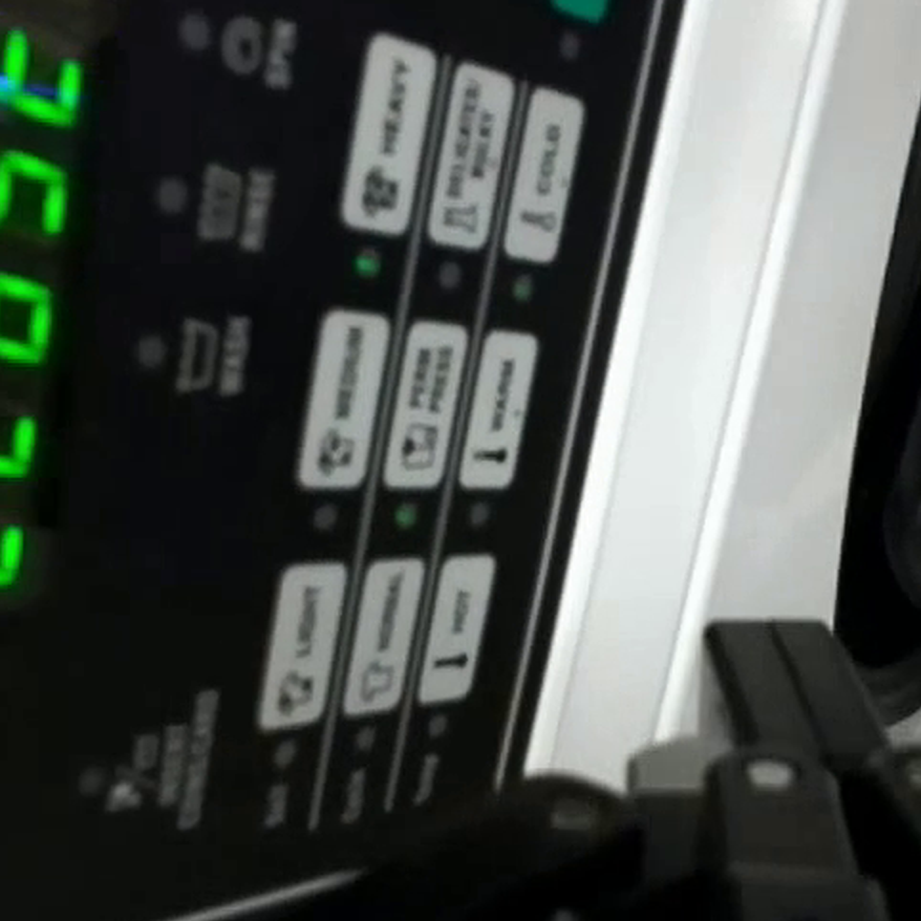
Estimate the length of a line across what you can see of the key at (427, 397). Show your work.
Real size ≈ 2.4 cm
Opposite edges: (411, 490), (440, 324)
Size in pixels = √((440 - 411)² + (490 - 324)²) = 169 px
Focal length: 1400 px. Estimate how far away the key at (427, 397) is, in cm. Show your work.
Depth = focal length × real size / size in pixels = 1400 × 2.4 / 169 = 19.9 cm
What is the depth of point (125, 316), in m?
0.16
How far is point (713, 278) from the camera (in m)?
0.24
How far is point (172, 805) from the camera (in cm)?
18.5
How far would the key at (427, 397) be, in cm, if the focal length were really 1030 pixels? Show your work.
Depth = focal length × real size / size in pixels = 1030 × 2.4 / 169 = 14.6 cm
